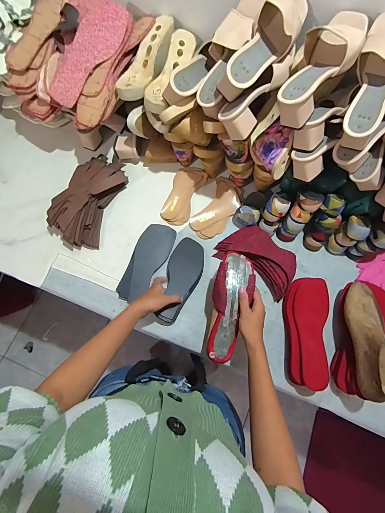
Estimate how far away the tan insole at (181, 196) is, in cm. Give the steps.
Edges: (195, 167), (168, 223)
True size ≈ 17.4 cm
Apparent size = √((195 − 168)² + (223 − 167)²) = 62 px
Focal length ≈ 270 px
Depth = focal length × true size / apparent size = 270 × 17.4 / 62 = 75.8 cm
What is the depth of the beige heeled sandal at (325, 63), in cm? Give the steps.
Edges: (350, 11), (292, 128)
True size ≈ 24.2 cm
Apparent size = √((350 − 292)² + (128 − 11)²) = 131 px
Depth = focal length × true size / apparent size = 270 × 24.2 / 131 = 49.9 cm
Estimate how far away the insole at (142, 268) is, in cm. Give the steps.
Edges: (166, 225), (124, 300)
True size ≈ 22.2 cm
Apparent size = √((166 − 124)² + (300 − 225)²) = 86 px
Depth = focal length × true size / apparent size = 270 × 22.2 / 86 = 69.7 cm
